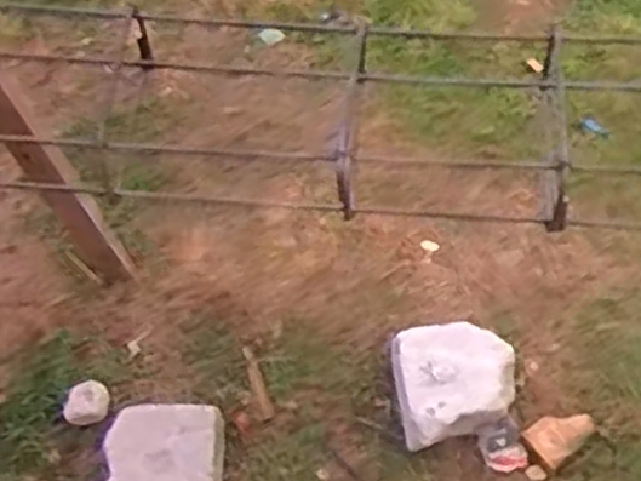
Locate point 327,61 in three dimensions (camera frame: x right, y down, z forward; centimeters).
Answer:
(1.6, -39.9, 204.6)

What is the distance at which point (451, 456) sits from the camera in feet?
5.110

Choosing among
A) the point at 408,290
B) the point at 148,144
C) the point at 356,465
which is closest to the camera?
the point at 356,465

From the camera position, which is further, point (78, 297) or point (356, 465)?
point (78, 297)

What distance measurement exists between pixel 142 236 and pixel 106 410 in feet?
1.124

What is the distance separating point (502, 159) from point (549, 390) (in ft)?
1.655

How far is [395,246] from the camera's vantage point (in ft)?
5.797

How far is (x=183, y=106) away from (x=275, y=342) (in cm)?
61.1

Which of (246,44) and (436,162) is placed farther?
(246,44)

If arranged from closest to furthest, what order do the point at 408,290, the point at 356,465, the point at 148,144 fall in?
the point at 356,465
the point at 408,290
the point at 148,144

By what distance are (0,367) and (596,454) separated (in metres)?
1.050

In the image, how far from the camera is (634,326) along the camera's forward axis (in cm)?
165.8

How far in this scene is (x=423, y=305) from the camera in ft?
5.705

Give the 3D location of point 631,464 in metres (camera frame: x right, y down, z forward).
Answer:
(0.525, 0.378, 1.531)

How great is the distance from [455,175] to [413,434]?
1.965ft

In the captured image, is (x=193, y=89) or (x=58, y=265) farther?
(x=193, y=89)

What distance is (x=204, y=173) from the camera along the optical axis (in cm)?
189.3

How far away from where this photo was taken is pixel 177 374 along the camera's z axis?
5.464 ft

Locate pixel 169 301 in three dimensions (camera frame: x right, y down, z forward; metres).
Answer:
(-0.280, 0.112, 1.737)

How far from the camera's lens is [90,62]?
206.8cm

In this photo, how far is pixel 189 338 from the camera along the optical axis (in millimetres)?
1714

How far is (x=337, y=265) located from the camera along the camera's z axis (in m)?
1.771

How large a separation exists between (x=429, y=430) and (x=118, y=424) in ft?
1.674
